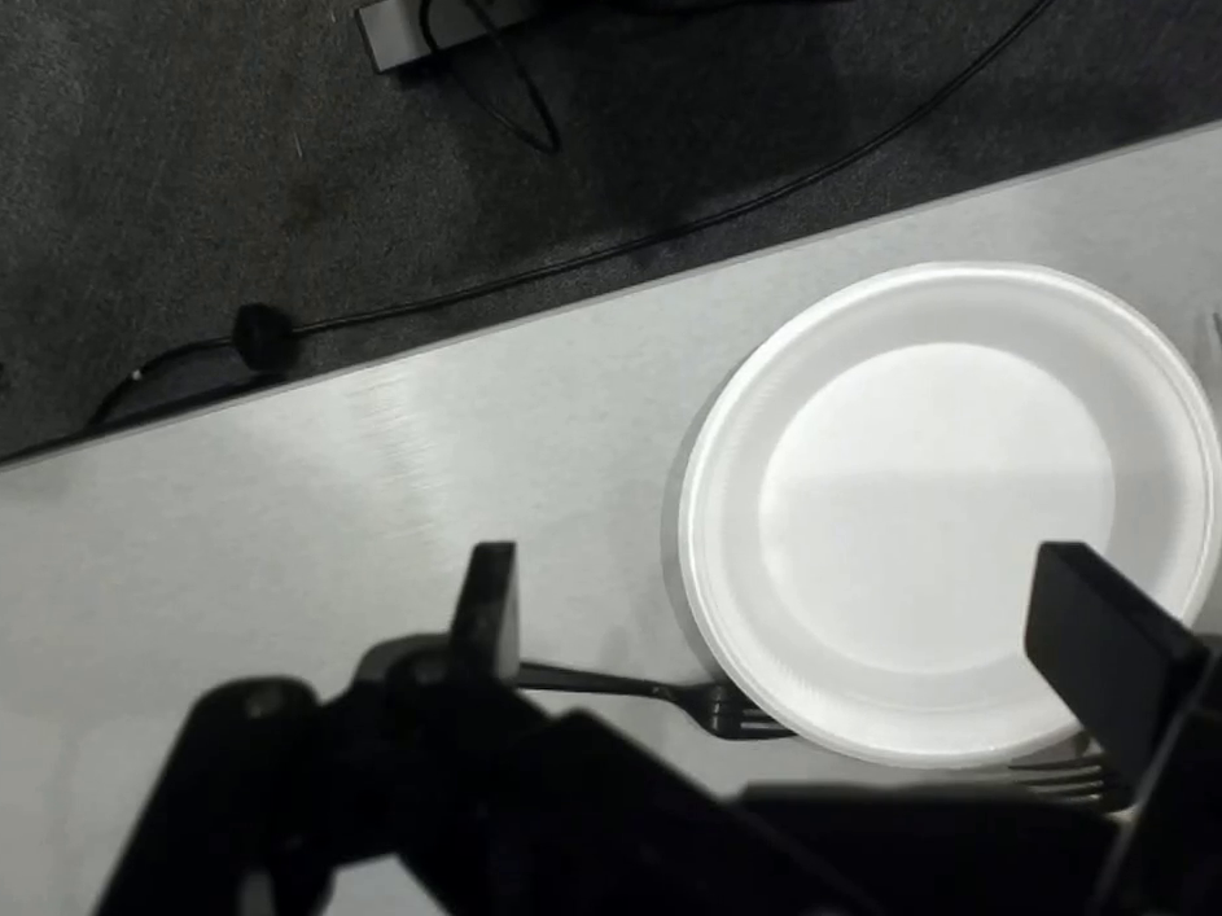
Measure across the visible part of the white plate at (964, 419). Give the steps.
Real span ≈ 22.5 cm
Opposite edges: (748, 693), (1149, 323)
Span in the image = √((1149 − 748)² + (693 − 323)²) = 546 px
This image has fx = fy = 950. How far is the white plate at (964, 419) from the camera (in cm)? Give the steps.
Depth = focal length × real span / span in the image = 950 × 22.5 / 546 = 39.1 cm
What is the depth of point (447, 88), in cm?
115.6
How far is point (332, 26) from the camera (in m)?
1.136
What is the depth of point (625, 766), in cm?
9.1
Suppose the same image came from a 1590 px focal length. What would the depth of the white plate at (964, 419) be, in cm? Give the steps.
Depth = focal length × real span / span in the image = 1590 × 22.5 / 546 = 65.5 cm
